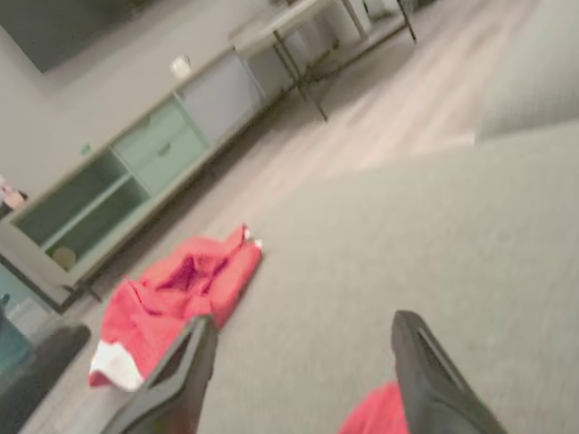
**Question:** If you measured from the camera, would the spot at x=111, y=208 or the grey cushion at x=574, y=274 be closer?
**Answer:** The grey cushion at x=574, y=274.

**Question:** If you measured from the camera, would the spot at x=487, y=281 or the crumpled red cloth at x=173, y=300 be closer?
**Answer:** The spot at x=487, y=281.

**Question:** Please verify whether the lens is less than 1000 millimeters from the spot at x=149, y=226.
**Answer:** No.

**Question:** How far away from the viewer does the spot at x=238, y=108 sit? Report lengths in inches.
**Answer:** 102.4 inches.

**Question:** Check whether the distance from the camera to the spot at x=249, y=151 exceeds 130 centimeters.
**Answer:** Yes.

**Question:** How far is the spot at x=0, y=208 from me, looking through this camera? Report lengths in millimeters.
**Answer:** 2080 millimeters.

